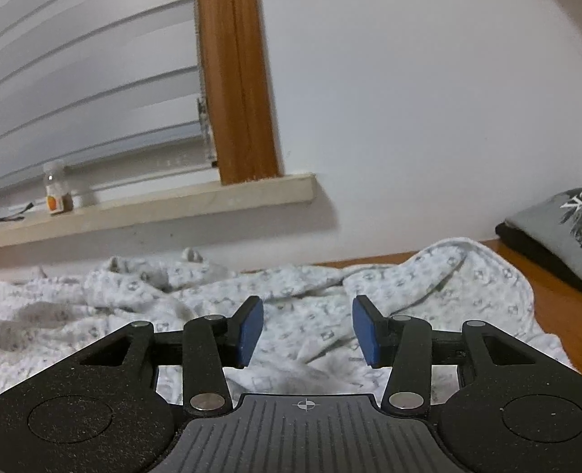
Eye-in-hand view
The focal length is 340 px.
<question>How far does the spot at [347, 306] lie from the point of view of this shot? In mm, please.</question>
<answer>roughly 287 mm</answer>
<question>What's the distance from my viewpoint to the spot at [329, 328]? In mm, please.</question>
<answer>roughly 254 mm</answer>
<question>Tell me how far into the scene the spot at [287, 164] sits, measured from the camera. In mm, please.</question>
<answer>roughly 396 mm</answer>
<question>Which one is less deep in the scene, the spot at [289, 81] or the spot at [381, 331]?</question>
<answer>the spot at [381, 331]</answer>
